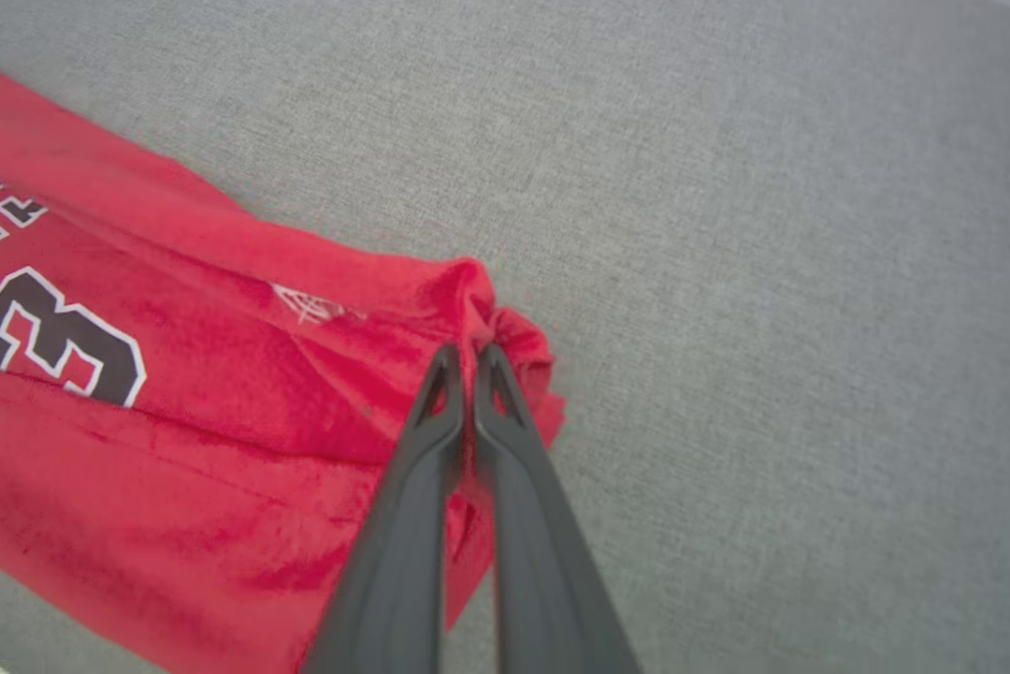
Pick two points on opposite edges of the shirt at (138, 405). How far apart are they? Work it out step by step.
Actual size ~ 15.7 cm
Edge pixels: (57, 605), (224, 195)
Size in the image = sqrt((224 - 57)**2 + (605 - 195)**2) = 443 px
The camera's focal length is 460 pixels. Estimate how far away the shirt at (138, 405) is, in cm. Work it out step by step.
Distance from the camera = focal length * actual size / size in the image = 460 * 15.7 / 443 = 16.3 cm
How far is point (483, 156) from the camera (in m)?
0.186
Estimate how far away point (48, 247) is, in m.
0.182
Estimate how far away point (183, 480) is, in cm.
15.5
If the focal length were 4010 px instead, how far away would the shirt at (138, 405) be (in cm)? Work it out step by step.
Distance from the camera = focal length * actual size / size in the image = 4010 * 15.7 / 443 = 142.1 cm
